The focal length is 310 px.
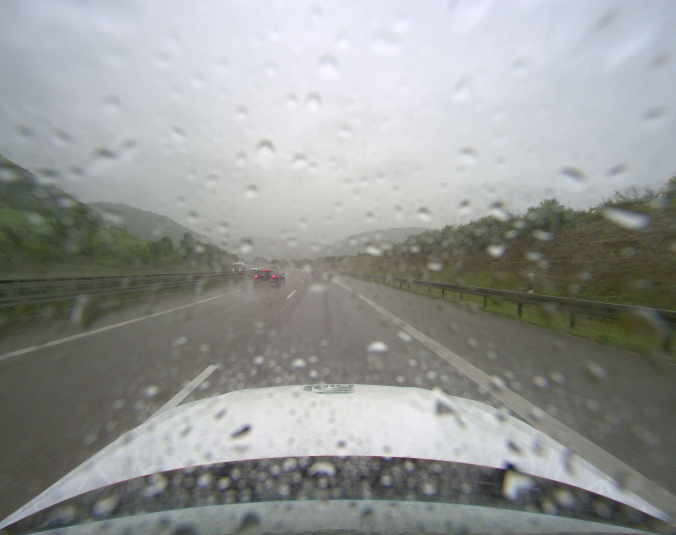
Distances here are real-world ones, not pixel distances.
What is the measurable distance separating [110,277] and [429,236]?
33380mm

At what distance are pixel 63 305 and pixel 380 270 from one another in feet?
145

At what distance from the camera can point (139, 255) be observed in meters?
58.9

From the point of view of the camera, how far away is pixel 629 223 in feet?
50.8

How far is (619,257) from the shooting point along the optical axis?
13035 millimetres

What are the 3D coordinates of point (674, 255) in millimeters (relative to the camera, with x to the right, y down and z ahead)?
(11467, -404, 11156)

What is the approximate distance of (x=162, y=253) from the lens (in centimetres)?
7109

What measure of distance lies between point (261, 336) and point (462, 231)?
31653 millimetres

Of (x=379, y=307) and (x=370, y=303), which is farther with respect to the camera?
(x=370, y=303)

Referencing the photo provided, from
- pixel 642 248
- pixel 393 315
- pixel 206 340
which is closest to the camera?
pixel 206 340

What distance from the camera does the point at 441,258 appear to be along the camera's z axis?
33427 millimetres

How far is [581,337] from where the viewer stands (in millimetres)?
6902

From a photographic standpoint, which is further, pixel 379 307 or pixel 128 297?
pixel 128 297

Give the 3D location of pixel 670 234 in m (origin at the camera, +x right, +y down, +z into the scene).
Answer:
(12.70, -1.23, 12.48)

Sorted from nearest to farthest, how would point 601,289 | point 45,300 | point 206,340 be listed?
point 206,340, point 45,300, point 601,289

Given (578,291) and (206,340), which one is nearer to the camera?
(206,340)

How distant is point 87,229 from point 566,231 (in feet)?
212

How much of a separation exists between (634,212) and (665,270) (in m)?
7.23

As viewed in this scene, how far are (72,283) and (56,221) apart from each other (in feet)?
142

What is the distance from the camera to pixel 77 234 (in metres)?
46.9

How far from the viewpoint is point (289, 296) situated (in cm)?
1708

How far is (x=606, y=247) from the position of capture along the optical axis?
14702 millimetres

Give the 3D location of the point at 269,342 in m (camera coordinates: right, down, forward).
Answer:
(-1.44, 1.53, 6.38)
